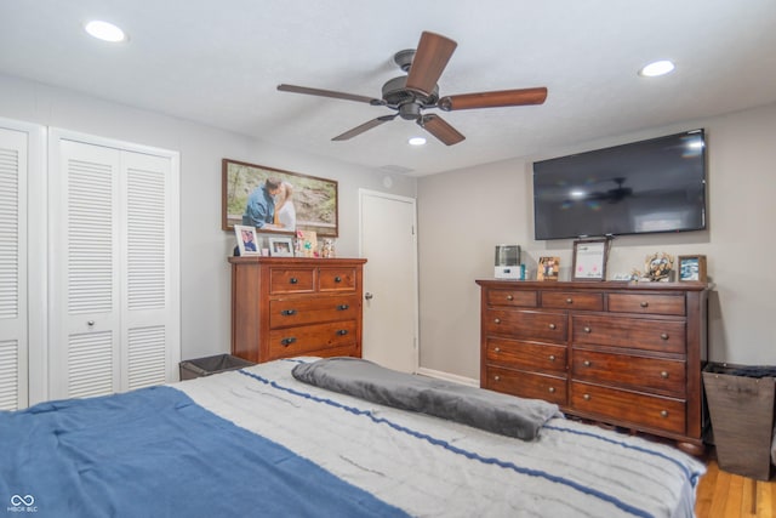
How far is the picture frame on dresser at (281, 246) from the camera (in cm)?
337.5
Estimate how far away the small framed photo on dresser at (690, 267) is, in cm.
287.3
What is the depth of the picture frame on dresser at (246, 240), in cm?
312.7
